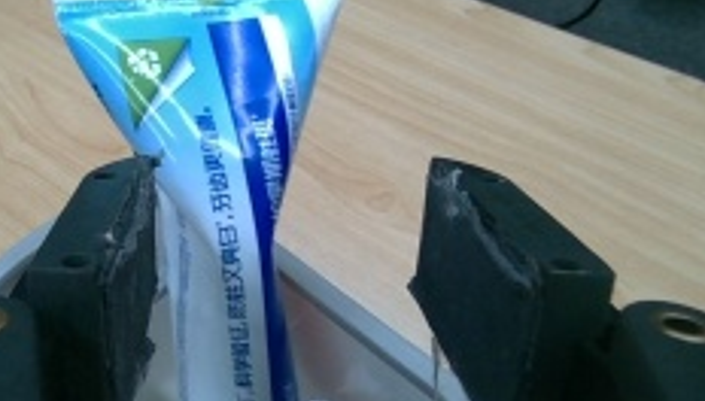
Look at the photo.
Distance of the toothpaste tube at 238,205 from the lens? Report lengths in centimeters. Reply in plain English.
That's 11.9 cm.
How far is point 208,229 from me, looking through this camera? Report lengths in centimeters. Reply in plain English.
I'd estimate 11.8 cm.
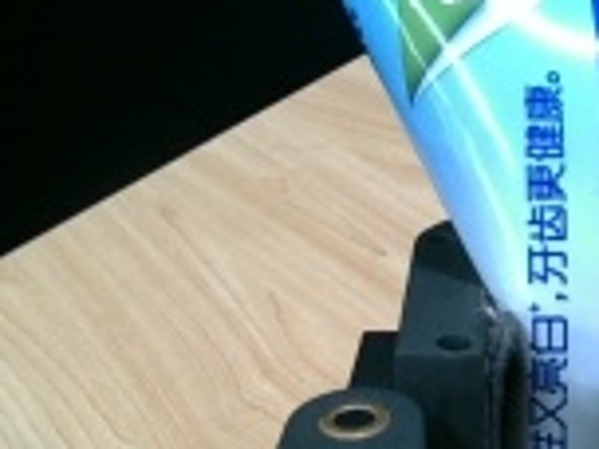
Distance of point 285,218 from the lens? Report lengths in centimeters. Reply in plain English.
That's 49.0 cm.
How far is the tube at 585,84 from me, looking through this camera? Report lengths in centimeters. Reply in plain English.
I'd estimate 7.7 cm.
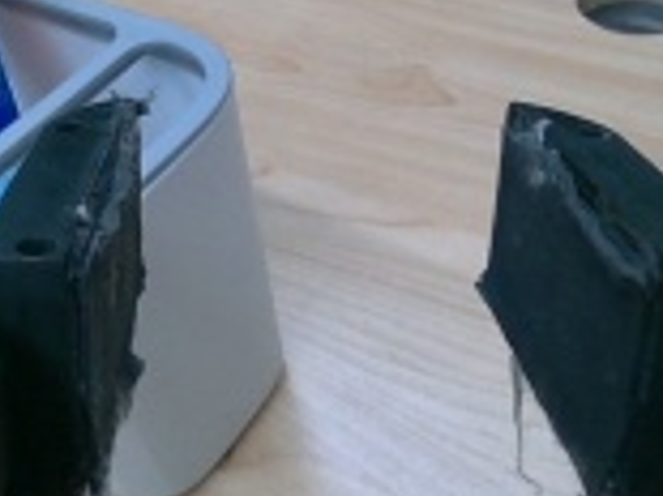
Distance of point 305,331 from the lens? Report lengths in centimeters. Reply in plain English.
That's 29.7 cm.
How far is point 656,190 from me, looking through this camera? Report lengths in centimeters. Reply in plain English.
I'd estimate 8.6 cm.
